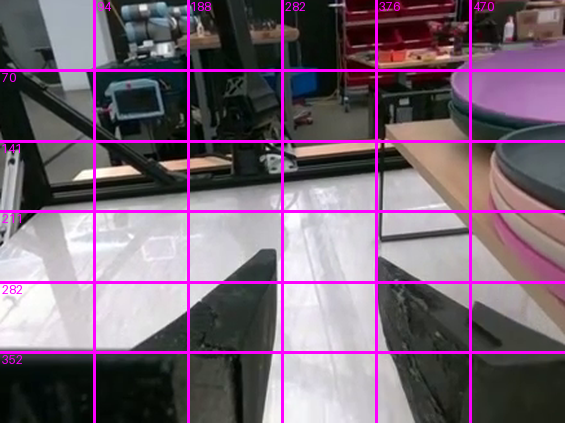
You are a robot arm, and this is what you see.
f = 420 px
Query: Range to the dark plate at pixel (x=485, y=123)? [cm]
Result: About 31.2 cm.
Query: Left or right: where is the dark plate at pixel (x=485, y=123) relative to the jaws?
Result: Right.
